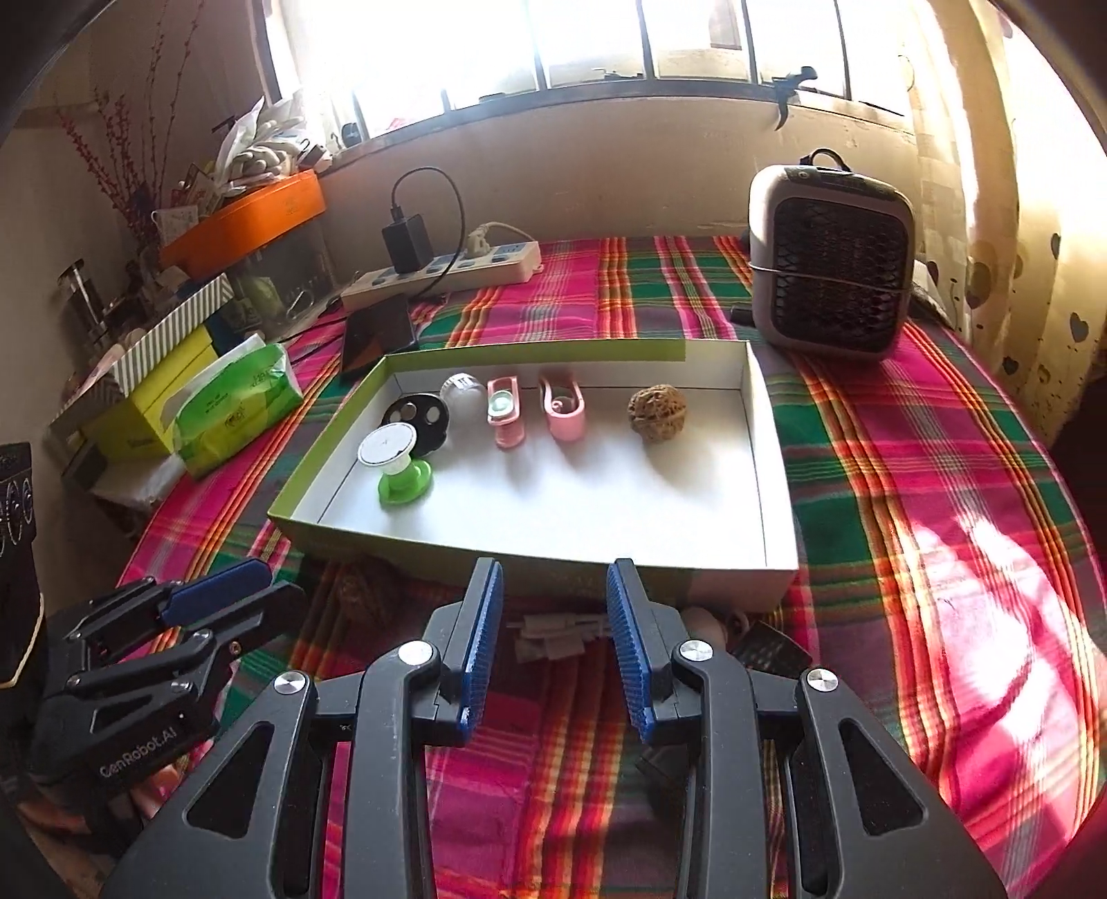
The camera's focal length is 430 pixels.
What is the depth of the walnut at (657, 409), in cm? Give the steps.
Physical size ≈ 2.8 cm
Edges: (651, 387), (666, 440)
Size in the image = sqrt((666 - 651)^2 + (440 - 387)^2) = 55 px
Distance = focal length * physical size / size in the image = 430 * 2.8 / 55 = 21.9 cm
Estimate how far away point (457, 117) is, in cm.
42.6
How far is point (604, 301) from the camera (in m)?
0.355
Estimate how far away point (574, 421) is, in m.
0.224
